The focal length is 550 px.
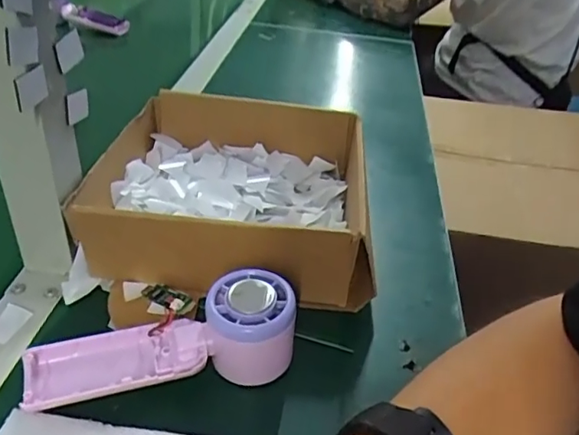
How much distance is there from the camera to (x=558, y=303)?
34.0 cm

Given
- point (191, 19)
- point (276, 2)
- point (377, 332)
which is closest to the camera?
point (377, 332)

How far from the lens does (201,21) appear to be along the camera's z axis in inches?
90.99

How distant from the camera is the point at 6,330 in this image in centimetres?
37.6

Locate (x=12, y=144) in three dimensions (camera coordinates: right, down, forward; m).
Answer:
(-0.184, -0.049, 0.363)

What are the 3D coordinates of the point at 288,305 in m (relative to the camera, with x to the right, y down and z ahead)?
(-0.001, 0.056, 0.344)

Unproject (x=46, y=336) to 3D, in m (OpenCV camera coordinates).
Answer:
(-0.169, 0.083, 0.381)

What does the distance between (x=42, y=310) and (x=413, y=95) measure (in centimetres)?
58.3

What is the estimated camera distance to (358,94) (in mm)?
737

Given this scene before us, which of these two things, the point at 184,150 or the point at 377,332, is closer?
the point at 377,332

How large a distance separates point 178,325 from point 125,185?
16.6 cm

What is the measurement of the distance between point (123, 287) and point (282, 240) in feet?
0.43

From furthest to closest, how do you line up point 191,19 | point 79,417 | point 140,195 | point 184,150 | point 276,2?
point 191,19
point 276,2
point 184,150
point 140,195
point 79,417

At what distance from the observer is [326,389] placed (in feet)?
1.19

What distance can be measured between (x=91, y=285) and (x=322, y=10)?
899 millimetres

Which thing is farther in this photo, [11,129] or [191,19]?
[191,19]

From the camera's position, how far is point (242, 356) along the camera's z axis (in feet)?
1.15

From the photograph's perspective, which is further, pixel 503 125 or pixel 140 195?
pixel 503 125

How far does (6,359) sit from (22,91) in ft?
0.57

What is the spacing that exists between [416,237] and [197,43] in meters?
2.11

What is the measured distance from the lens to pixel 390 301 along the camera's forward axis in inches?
16.45

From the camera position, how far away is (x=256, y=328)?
328 mm

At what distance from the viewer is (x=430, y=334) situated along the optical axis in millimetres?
399
